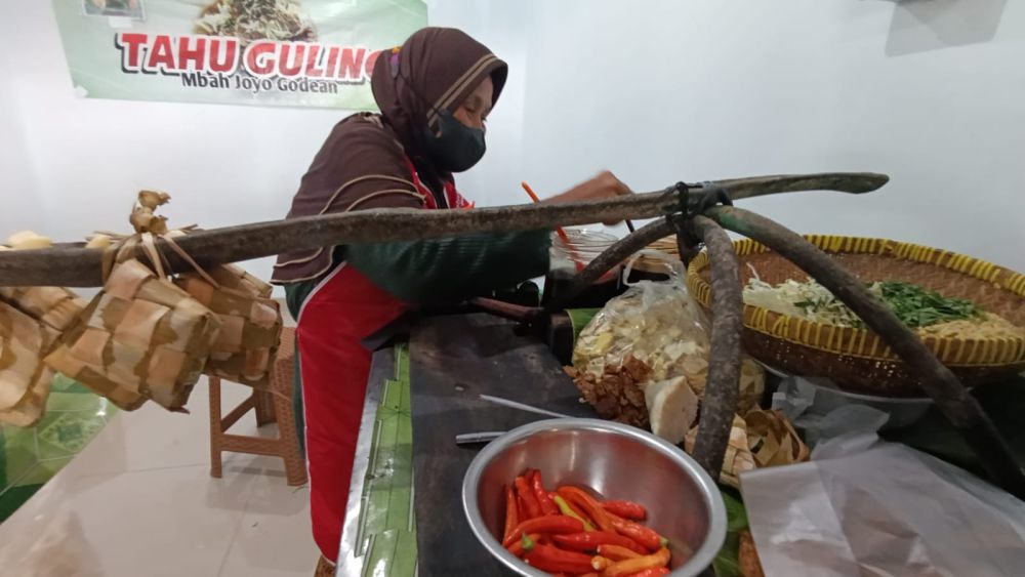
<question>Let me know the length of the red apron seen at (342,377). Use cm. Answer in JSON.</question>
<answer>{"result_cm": 69.4}</answer>
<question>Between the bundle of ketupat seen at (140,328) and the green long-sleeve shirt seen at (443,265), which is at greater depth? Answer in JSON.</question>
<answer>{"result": "green long-sleeve shirt"}</answer>
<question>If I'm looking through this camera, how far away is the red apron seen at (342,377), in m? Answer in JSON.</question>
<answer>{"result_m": 1.050}</answer>
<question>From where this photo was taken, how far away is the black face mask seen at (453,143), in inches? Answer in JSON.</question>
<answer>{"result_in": 42.7}</answer>
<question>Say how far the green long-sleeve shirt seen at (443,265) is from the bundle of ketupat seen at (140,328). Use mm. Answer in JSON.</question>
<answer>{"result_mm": 425}</answer>
